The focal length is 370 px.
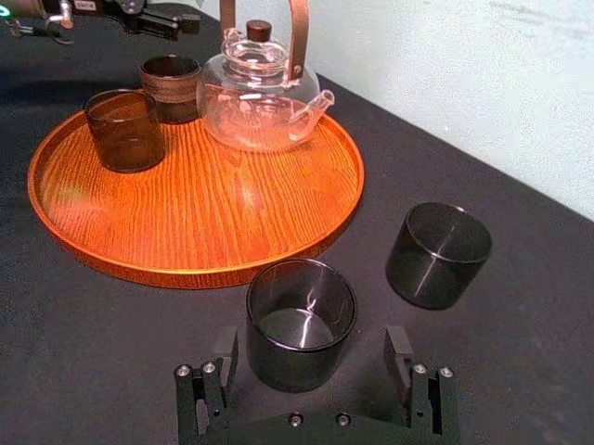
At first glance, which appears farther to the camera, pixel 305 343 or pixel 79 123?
pixel 79 123

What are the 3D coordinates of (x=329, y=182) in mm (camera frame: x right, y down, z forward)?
(31, -48, 385)

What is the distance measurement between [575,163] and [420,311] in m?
0.263

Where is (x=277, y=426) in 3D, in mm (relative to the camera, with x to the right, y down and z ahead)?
(-7, 66, 121)

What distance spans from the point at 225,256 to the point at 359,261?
0.113 meters

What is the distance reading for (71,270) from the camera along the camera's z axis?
0.280m

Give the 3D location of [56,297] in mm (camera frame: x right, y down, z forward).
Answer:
(-176, 50, 262)

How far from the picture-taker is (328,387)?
0.769ft

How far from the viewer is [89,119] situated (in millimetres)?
331

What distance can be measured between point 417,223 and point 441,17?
0.949 ft

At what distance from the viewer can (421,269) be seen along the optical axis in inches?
10.47

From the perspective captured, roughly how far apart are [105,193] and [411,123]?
1.271ft

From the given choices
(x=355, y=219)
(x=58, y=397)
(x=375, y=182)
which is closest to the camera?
(x=58, y=397)

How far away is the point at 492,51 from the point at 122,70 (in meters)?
0.502

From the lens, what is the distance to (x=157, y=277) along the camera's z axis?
10.52 inches

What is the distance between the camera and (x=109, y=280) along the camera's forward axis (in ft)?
0.908

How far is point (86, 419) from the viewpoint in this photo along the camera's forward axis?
0.208 m

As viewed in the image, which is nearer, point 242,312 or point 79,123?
point 242,312

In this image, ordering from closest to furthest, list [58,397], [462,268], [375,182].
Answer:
[58,397], [462,268], [375,182]

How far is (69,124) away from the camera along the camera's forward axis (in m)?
0.403

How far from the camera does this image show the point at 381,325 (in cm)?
27.1

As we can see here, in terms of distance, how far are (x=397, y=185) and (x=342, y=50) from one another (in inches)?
11.17

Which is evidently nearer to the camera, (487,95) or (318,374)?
(318,374)
